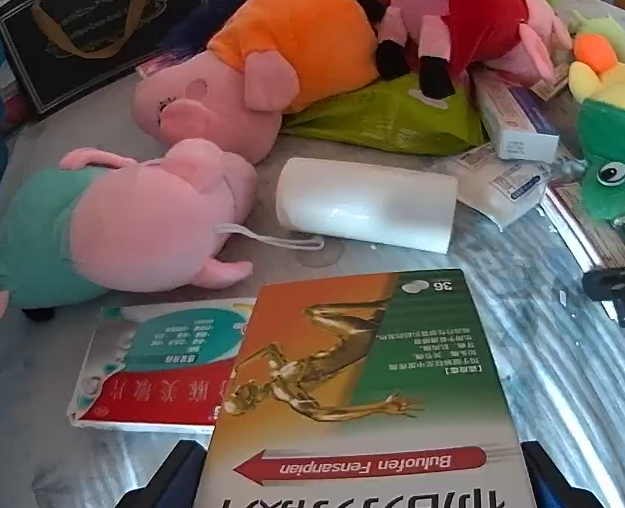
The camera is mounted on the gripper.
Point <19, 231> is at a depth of 19.6 cm.
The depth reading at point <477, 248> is 22.7 cm.
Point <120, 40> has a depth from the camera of 45.6 cm.
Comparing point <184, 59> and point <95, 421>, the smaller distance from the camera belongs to point <95, 421>.
